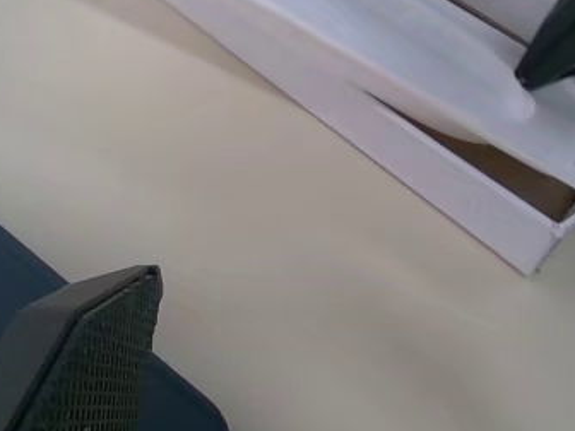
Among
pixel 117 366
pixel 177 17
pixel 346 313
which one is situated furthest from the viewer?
pixel 177 17

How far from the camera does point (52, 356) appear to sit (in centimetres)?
7.0

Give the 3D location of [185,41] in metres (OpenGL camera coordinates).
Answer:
(-0.035, 0.060, -0.236)

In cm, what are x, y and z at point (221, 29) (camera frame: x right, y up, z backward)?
(-2.2, 6.2, -22.8)

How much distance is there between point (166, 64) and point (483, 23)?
112 mm

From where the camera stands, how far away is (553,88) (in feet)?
0.717

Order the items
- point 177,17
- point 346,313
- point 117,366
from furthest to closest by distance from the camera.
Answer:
point 177,17 > point 346,313 > point 117,366

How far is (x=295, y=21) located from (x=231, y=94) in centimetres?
3.5

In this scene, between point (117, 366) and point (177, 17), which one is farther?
point (177, 17)

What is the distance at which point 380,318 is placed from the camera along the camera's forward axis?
176 millimetres

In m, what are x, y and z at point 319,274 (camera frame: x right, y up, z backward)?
(0.009, -0.016, -0.183)

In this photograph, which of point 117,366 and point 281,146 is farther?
point 281,146

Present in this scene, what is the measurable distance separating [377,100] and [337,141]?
0.021 m

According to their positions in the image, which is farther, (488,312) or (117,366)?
(488,312)

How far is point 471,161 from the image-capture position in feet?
0.666

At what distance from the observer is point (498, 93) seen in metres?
0.211

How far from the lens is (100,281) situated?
93mm

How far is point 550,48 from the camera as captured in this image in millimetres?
200

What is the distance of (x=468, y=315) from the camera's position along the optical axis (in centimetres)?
18.0

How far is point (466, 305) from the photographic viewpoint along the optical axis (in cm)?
18.2

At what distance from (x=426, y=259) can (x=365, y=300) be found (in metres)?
0.024

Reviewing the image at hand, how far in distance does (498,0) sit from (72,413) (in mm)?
230

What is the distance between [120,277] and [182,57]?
0.151 metres
